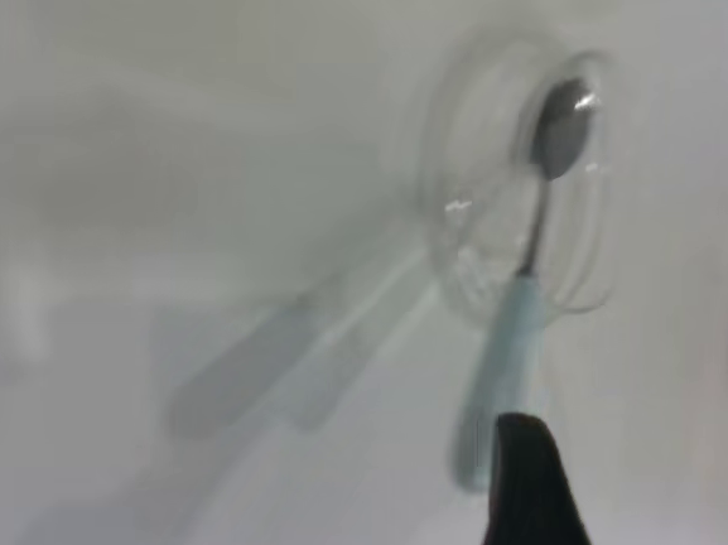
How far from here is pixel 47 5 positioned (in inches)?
5.52

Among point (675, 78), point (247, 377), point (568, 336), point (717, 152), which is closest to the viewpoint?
point (247, 377)

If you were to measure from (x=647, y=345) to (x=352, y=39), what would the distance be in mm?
202

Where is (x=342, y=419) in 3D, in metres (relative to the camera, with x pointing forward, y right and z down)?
(0.203, -0.006, 0.039)

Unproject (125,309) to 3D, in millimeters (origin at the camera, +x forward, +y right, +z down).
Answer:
(157, -48, 8)

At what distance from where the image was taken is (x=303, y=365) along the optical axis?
192 millimetres

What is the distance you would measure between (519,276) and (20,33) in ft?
0.55

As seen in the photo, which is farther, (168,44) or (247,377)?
(247,377)

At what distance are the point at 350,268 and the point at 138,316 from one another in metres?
0.06

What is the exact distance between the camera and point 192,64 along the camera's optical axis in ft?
0.53

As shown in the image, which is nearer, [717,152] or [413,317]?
[413,317]

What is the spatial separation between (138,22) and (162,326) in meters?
0.06

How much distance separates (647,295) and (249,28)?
8.60 inches

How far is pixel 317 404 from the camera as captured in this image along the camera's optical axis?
0.644ft

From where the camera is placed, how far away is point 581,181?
27.7 centimetres

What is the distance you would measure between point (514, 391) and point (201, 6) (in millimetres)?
159

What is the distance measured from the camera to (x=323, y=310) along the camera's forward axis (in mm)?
195

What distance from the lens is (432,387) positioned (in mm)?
228

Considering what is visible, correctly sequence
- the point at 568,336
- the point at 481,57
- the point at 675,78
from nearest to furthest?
the point at 481,57 < the point at 568,336 < the point at 675,78

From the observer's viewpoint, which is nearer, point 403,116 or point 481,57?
point 403,116

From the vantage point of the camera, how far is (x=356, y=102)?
0.20 m

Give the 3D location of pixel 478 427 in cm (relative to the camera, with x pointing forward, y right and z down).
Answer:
(24.6, 3.7, 5.0)

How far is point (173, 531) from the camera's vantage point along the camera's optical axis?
170mm
